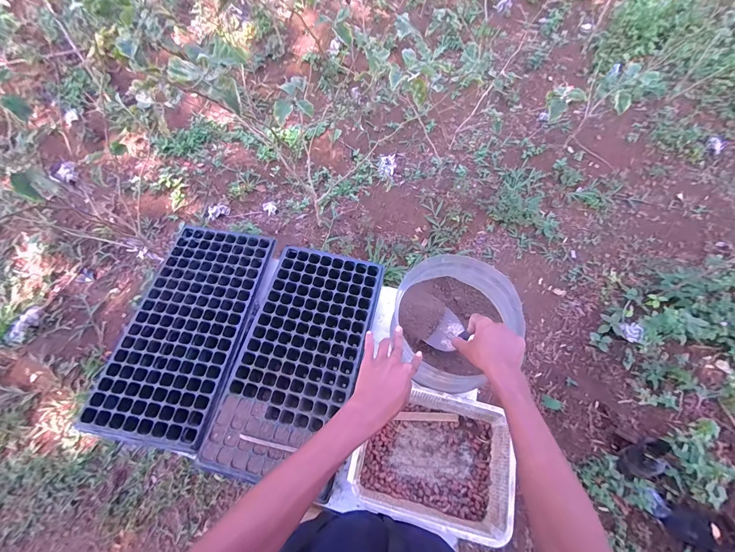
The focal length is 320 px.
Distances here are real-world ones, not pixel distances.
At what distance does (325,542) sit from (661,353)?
4.890ft

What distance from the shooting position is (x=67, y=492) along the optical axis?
4.285ft

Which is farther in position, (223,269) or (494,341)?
(223,269)

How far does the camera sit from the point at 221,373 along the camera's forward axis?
71.5 centimetres

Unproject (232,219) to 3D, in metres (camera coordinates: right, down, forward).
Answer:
(-0.820, -0.344, 1.950)

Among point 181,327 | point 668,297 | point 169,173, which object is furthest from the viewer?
point 169,173

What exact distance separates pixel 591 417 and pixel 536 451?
1.238 metres

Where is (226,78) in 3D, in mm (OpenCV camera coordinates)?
(-219, -307, 501)

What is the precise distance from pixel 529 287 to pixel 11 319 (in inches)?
105.95

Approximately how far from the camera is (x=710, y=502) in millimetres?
1096

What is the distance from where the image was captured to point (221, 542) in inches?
12.17

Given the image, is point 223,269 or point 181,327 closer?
point 181,327

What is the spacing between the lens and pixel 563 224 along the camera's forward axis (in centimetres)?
178.9

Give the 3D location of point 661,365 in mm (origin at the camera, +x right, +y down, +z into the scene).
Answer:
(1166, 354, 1275)

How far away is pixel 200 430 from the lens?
66.2 centimetres

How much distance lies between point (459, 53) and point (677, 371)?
7.540ft

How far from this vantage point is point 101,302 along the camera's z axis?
171.3cm

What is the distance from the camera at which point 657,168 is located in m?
1.950

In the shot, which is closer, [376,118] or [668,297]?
[668,297]

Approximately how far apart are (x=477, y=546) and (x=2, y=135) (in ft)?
10.247

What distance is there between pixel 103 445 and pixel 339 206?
1.573 m

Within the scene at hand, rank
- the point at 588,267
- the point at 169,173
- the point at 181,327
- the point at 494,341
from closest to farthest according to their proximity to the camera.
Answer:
the point at 494,341 < the point at 181,327 < the point at 588,267 < the point at 169,173

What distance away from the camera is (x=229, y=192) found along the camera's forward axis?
1968mm
